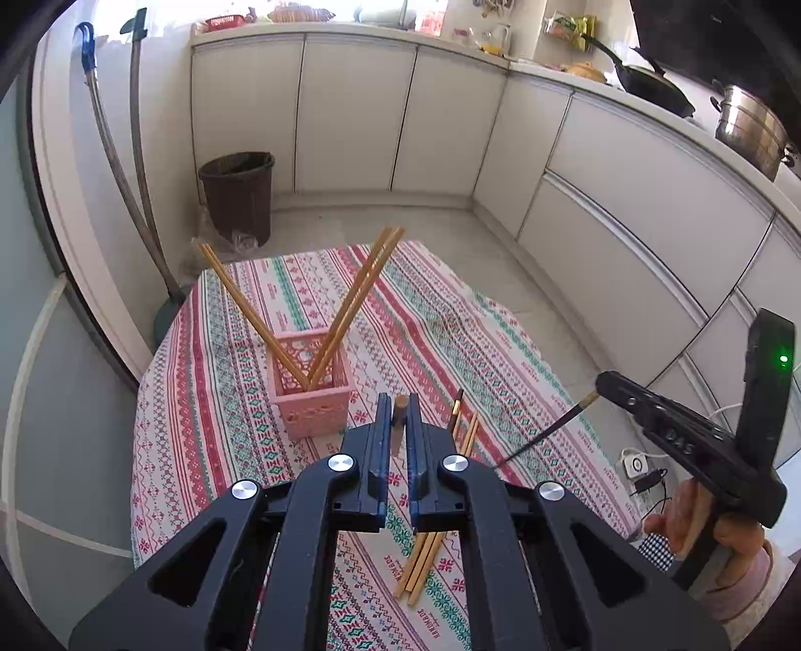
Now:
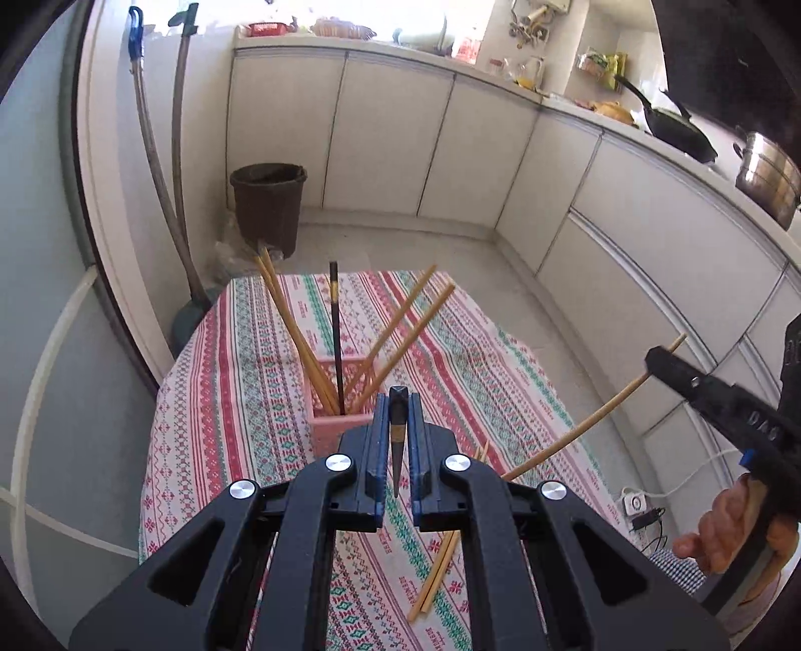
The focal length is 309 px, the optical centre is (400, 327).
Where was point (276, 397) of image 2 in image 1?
[249, 381]
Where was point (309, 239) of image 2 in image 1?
[284, 224]
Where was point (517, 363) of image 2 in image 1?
[496, 326]
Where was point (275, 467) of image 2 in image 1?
[251, 452]
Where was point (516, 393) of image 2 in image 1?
[497, 356]
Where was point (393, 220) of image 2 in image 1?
[367, 197]
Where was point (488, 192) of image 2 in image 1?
[462, 160]
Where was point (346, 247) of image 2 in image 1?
[321, 228]
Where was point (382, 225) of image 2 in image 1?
[357, 203]
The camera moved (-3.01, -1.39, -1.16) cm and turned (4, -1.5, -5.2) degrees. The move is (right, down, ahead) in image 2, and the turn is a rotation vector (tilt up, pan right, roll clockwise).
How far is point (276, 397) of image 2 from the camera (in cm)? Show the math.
Same point in image 1: (249, 381)
Lens distortion: too large to triangulate
Estimated depth ≈ 36.7 cm
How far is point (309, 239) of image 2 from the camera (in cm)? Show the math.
Same point in image 1: (284, 224)
Lens distortion: too large to triangulate
Estimated depth ≈ 112.6 cm
